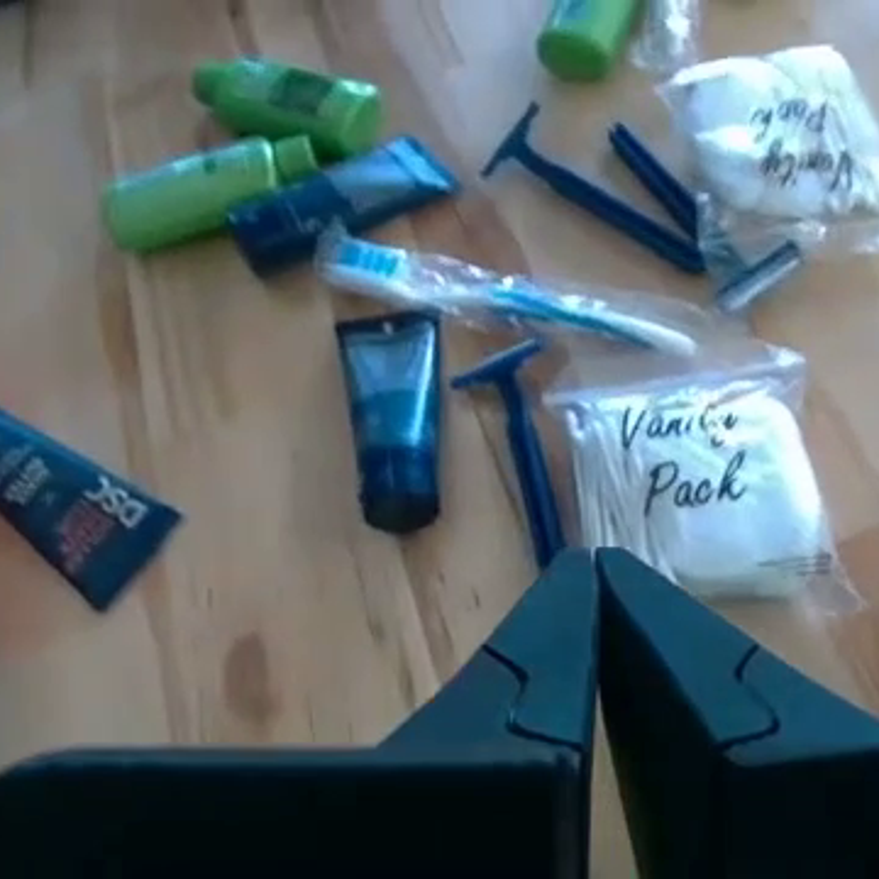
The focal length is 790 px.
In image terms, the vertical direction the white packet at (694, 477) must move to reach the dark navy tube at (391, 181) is up.
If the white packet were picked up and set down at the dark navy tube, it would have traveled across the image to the left.
